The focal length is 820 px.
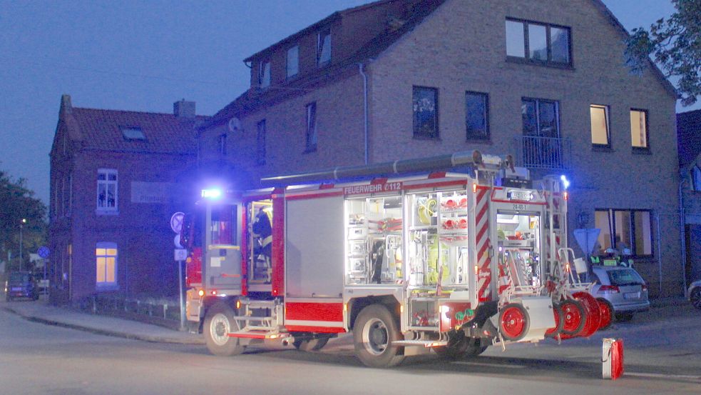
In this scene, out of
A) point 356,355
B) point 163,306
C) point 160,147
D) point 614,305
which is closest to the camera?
point 356,355

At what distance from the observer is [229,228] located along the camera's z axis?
1642 centimetres

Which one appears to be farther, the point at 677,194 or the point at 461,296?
the point at 677,194

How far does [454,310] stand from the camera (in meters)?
12.4

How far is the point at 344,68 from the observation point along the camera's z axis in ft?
76.4

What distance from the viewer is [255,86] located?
30172 mm

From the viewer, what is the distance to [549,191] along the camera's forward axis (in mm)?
13641

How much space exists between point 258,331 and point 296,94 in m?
12.6

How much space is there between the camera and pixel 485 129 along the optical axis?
79.1 feet

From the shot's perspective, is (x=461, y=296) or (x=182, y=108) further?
(x=182, y=108)

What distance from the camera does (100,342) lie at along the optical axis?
20.3 m

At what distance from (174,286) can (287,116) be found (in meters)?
17.8

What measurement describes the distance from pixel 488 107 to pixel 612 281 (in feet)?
21.7

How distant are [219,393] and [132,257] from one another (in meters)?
31.5

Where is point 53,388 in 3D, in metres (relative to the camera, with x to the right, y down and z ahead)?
(-4.15, 2.66, 11.39)

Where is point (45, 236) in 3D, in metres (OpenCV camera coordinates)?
(-28.64, 3.61, 76.62)

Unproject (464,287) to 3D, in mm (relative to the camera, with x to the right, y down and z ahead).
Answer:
(1743, 1373, 12477)

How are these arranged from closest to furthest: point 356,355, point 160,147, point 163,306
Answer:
point 356,355
point 163,306
point 160,147

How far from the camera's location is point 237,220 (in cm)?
1633

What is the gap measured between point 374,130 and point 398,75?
70.0 inches

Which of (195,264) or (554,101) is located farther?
(554,101)

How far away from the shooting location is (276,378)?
12188 mm

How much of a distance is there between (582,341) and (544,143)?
30.8ft
